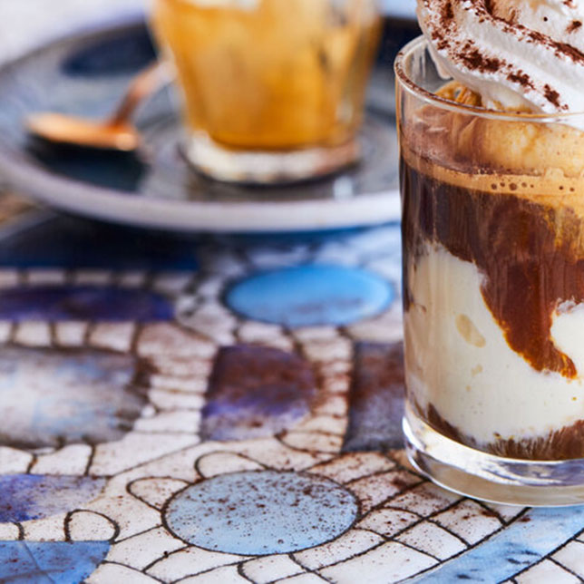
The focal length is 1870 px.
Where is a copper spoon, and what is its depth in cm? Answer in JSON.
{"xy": [109, 127], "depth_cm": 61.8}
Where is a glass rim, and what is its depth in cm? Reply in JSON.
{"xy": [517, 116], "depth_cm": 39.3}
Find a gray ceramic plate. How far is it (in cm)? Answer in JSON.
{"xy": [162, 163], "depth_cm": 60.4}
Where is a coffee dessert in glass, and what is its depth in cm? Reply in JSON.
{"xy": [545, 208], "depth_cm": 40.1}
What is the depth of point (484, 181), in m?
0.403
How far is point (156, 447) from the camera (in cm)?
45.3
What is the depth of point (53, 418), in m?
0.468
